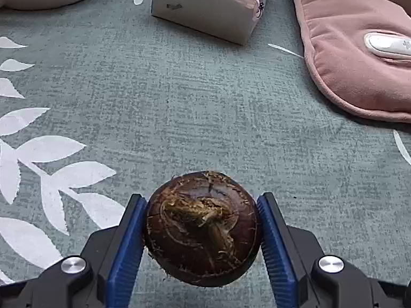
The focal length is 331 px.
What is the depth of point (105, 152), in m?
0.174
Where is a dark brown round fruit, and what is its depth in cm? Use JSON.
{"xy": [204, 228], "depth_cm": 10.1}
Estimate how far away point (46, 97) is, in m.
0.192
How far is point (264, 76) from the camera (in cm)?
24.4
